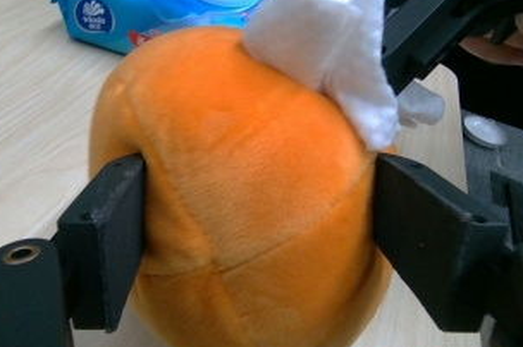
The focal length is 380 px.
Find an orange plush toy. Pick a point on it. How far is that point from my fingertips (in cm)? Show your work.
Where the fingertips would meet: pixel (260, 177), depth ~ 11.4 cm
Orange plush toy: pixel (262, 279), depth ~ 7.9 cm
Ahead = object depth - fingertip depth = 7.9 - 11.4 = -3.5 cm
Right of the fingertips ~ -0.2 cm
Down from the fingertips ~ 1.9 cm
Straight-line distance = sqrt(ahead**2 + right**2 + down**2) = sqrt((-3.5)**2 + (-0.2)**2 + 1.9**2) = 4.0 cm
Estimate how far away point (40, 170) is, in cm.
21.8
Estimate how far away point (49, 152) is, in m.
0.23
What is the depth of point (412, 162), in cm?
8.7
